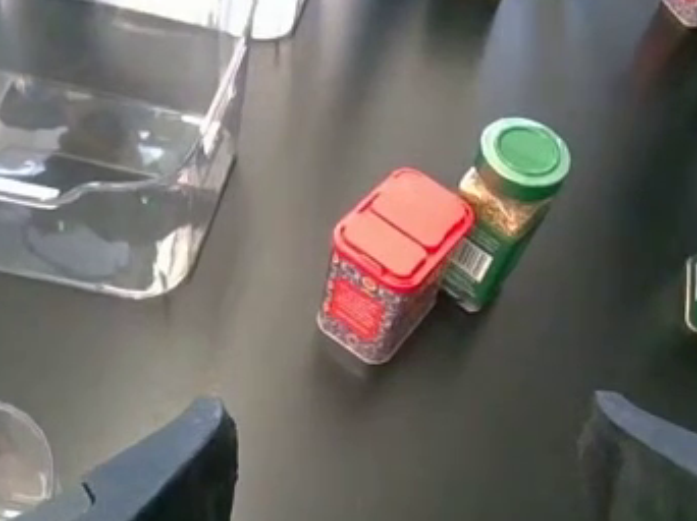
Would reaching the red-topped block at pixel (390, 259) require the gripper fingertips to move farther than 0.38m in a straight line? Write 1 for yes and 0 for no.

0

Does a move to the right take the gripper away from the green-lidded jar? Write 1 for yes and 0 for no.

0

